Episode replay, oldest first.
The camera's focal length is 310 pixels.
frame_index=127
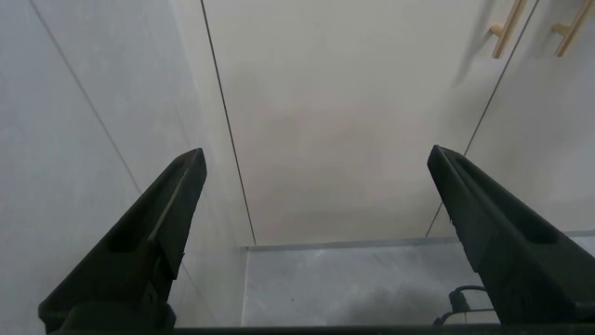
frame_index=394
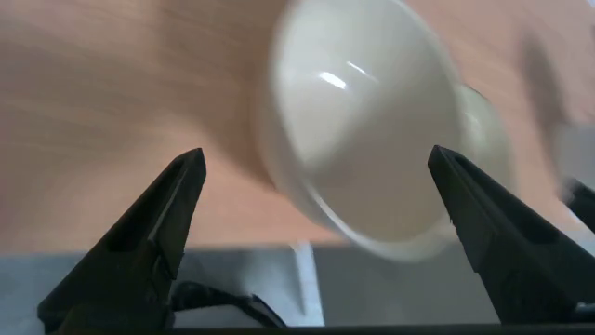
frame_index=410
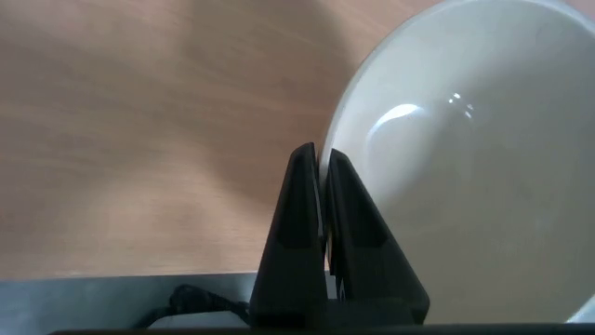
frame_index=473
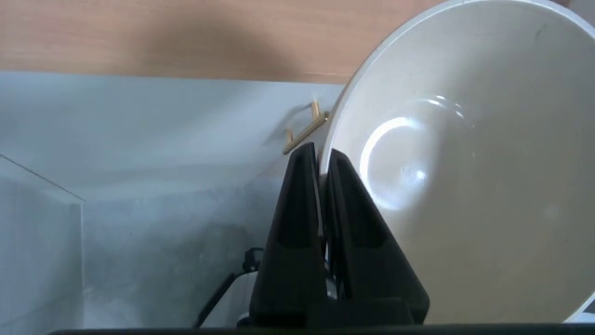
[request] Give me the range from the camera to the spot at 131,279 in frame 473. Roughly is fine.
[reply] About 79 centimeters
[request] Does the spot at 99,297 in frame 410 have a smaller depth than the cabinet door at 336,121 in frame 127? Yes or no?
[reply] No
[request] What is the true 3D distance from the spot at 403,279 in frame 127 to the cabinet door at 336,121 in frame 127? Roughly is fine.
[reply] About 46 centimeters
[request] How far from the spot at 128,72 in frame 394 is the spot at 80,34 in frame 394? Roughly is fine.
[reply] About 3 centimeters
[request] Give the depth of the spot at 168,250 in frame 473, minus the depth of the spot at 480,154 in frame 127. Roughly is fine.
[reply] 30 centimeters
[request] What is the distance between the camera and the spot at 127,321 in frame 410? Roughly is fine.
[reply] About 75 centimeters
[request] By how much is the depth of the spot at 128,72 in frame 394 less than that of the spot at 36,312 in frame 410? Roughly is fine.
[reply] 48 centimeters
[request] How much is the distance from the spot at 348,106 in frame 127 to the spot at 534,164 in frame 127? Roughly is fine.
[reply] About 38 centimeters
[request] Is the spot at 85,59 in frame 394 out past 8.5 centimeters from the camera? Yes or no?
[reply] Yes
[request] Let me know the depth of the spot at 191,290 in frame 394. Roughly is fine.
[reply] About 71 centimeters
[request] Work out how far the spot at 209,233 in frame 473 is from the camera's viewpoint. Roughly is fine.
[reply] About 87 centimeters
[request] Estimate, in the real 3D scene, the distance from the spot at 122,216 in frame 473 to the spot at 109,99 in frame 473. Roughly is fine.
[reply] About 62 centimeters
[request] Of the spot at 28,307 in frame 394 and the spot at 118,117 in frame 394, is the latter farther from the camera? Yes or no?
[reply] No
